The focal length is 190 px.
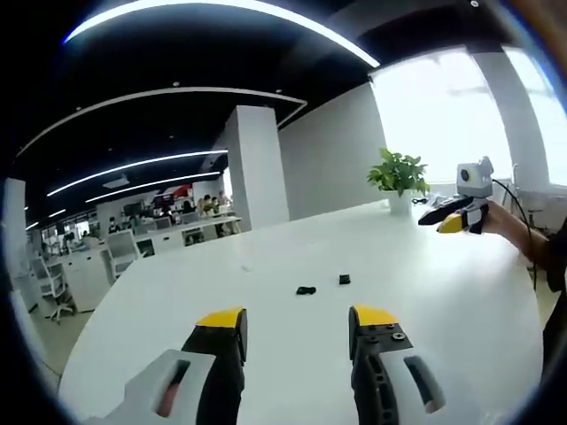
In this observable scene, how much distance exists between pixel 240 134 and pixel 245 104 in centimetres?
69.0

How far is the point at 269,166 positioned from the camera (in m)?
2.943

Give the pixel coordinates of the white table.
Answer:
(461, 292)

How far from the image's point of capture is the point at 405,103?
5.724 ft

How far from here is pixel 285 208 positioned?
3.161m

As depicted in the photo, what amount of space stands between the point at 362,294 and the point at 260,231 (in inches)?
33.29

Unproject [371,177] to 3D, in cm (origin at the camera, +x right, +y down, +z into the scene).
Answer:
(47.3, -27.4, 103.7)

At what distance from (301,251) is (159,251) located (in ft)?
6.780

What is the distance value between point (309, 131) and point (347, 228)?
2.960 metres

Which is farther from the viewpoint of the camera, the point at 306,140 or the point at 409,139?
the point at 306,140

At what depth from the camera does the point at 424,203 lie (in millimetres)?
1156

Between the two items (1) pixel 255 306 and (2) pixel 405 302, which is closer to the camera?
(2) pixel 405 302

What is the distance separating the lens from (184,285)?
1.316 ft

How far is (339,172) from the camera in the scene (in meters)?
2.880

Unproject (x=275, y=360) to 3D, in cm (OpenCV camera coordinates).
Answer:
(-2.0, 15.4, 16.9)

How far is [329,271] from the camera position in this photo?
0.396m

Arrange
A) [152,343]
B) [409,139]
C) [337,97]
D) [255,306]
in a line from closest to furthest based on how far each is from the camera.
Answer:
[152,343] → [255,306] → [409,139] → [337,97]

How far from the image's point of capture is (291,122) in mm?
3554
